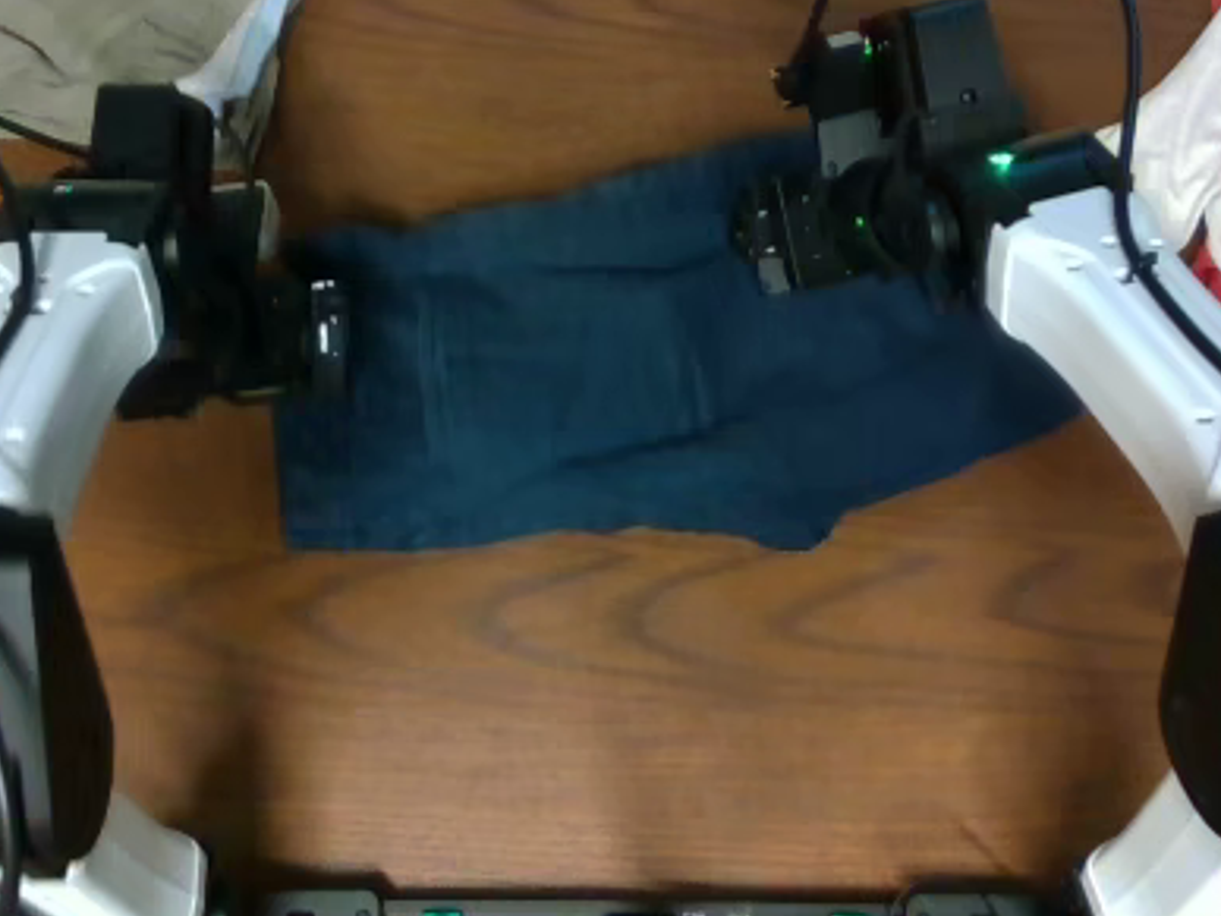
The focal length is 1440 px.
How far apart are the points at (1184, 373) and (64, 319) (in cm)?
41.6
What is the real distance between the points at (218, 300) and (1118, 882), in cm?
51.2
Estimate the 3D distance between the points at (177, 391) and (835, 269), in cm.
36.7
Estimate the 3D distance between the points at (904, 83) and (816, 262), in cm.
12.6
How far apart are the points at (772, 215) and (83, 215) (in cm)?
37.0
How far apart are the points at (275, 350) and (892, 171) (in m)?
0.34
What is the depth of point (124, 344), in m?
0.59
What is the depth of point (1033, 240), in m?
0.58
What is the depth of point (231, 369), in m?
0.77
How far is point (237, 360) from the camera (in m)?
0.77
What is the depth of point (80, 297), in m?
0.56
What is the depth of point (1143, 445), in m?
0.53
